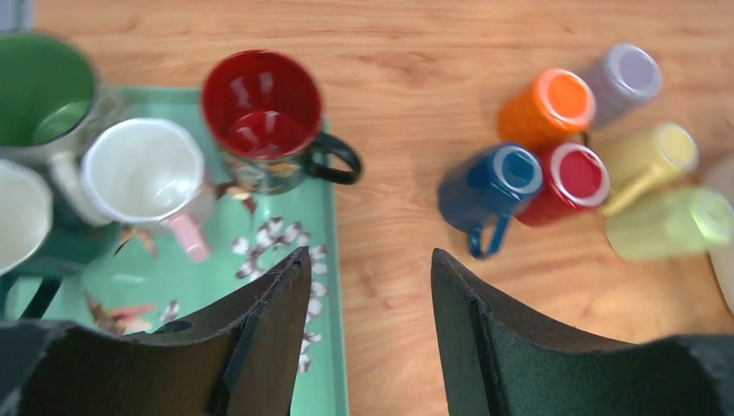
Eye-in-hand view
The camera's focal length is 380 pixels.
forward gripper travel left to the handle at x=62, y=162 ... 12.8 cm
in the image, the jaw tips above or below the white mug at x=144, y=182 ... Below
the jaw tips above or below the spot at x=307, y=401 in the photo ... Above
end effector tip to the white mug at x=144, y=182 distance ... 26.1 cm
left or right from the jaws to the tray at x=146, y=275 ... Left
